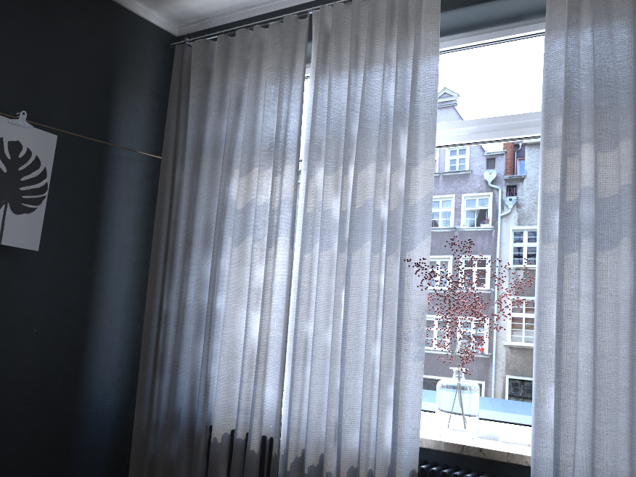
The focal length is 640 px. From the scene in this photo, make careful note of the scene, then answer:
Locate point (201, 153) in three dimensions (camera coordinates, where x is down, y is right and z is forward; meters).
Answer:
(-0.46, -0.63, 3.46)

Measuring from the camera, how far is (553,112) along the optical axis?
95.3 inches

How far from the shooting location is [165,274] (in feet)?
11.2

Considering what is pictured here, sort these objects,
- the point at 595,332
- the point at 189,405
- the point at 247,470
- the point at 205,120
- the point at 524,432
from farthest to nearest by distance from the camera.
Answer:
the point at 205,120, the point at 189,405, the point at 247,470, the point at 524,432, the point at 595,332

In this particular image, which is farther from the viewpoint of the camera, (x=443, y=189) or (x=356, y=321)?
(x=443, y=189)

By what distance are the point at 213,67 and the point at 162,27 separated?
56 centimetres

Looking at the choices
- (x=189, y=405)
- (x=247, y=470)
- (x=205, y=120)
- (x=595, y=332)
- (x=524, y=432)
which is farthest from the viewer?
(x=205, y=120)

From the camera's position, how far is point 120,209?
357 centimetres

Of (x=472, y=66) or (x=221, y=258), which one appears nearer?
(x=472, y=66)

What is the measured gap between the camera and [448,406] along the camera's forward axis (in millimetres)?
2620

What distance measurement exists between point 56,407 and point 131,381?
469 mm

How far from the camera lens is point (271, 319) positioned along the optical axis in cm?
303

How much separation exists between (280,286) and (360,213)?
554 millimetres

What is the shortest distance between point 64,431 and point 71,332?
0.50 m

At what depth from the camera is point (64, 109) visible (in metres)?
3.28

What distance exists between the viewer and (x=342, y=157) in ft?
9.60

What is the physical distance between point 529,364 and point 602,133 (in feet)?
3.29

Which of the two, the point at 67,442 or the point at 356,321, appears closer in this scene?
the point at 356,321

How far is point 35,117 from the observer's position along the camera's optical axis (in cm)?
314

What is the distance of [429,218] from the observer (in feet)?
8.72

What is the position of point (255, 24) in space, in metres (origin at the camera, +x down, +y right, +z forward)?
(-1.11, -0.32, 3.33)

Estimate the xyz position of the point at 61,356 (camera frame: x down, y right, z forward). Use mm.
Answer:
(596, -1293, 3240)

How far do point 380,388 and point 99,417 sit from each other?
168 centimetres
